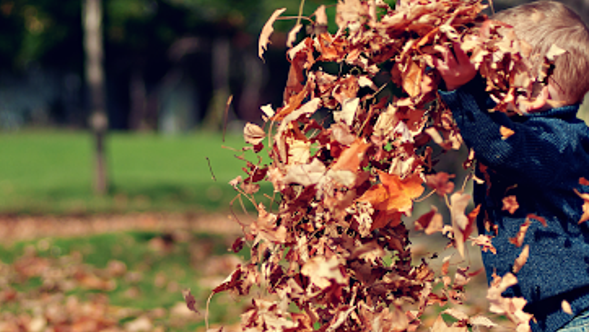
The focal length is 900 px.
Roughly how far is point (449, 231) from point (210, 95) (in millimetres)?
36455

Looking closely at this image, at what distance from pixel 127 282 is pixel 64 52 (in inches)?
1151

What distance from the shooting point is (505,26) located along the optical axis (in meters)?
2.19

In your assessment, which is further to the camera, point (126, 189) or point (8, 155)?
point (8, 155)

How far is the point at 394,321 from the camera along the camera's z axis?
221 cm

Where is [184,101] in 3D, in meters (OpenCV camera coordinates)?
(-4.60, -2.69, 38.10)

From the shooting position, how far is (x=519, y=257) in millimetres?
2287

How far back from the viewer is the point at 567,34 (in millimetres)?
2388

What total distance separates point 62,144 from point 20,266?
55.0ft

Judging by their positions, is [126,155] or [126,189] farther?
[126,155]

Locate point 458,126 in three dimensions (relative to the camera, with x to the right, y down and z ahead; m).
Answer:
(0.42, -0.10, 2.29)

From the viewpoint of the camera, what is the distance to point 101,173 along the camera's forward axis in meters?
14.0

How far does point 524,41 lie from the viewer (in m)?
2.19

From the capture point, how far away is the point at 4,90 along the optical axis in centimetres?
3606

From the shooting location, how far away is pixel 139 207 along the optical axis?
12.8 m

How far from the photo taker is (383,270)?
2.35 metres

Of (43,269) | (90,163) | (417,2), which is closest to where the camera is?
(417,2)

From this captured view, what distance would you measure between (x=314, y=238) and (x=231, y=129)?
108 feet

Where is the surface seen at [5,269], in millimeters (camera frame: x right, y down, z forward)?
(-2319, 832, 7277)

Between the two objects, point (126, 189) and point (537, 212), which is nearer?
point (537, 212)

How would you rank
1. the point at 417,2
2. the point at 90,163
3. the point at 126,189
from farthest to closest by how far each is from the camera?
1. the point at 90,163
2. the point at 126,189
3. the point at 417,2

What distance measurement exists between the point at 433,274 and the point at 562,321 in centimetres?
38

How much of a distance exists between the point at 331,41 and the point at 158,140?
2469 cm
